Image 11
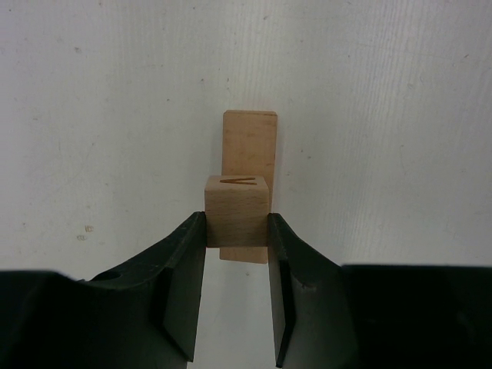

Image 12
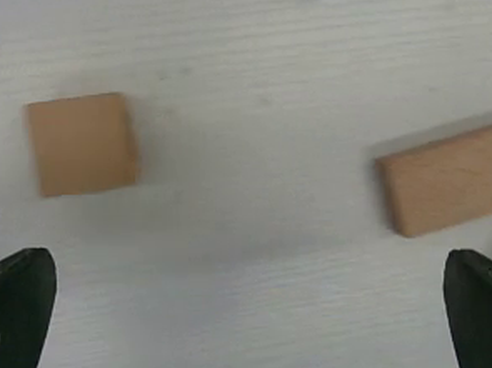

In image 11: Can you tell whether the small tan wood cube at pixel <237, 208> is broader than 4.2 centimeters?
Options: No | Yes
No
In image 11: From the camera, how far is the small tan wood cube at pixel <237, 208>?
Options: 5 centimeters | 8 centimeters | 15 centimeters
15 centimeters
